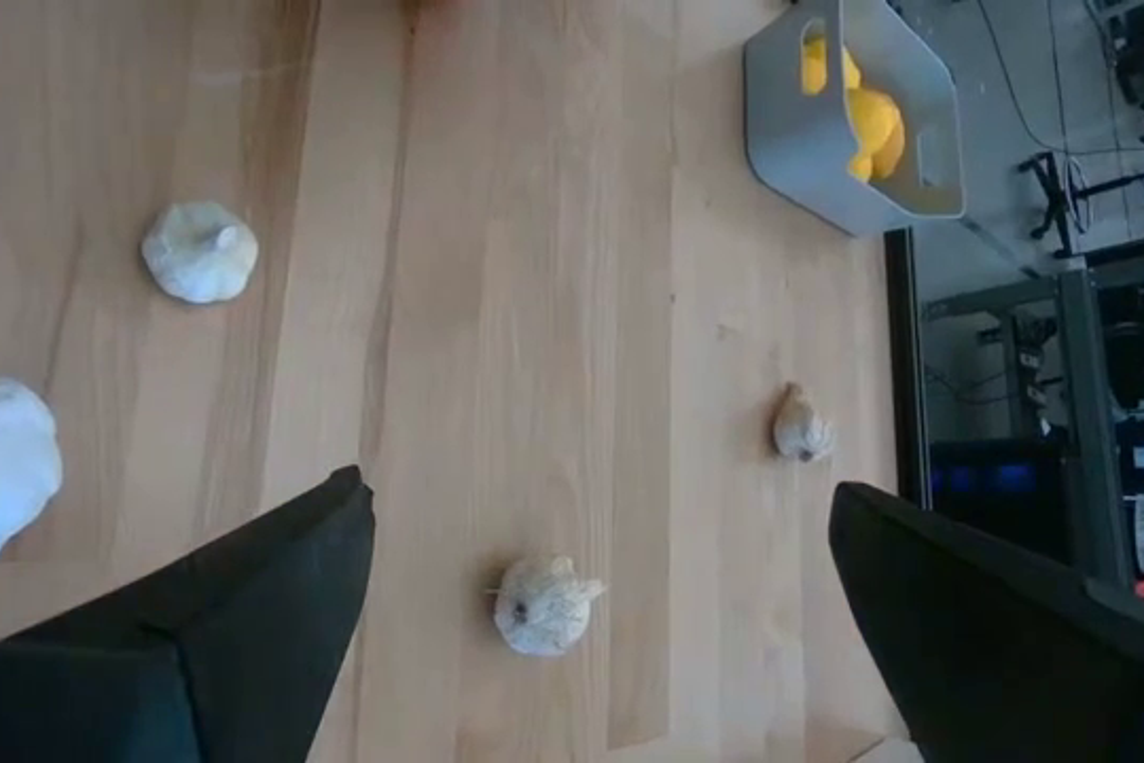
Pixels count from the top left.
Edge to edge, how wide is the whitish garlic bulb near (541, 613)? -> about 4.1 cm
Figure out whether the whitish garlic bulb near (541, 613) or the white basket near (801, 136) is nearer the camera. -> the whitish garlic bulb
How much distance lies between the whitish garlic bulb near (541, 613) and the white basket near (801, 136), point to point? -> about 37.0 cm
